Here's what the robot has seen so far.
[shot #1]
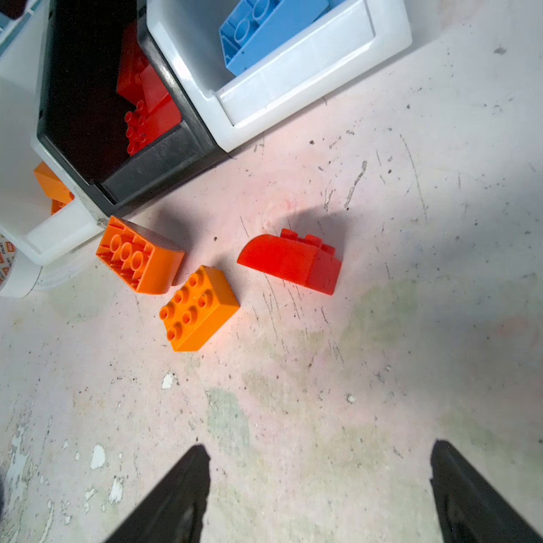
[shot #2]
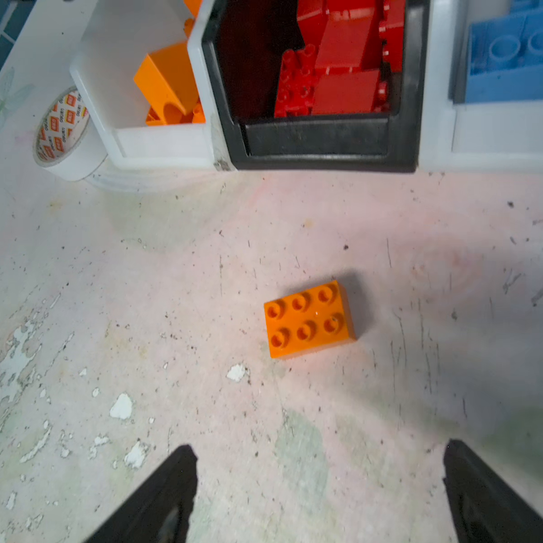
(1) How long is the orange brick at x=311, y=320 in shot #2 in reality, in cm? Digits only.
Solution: 5.0
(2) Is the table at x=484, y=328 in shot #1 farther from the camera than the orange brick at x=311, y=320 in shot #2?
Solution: No.
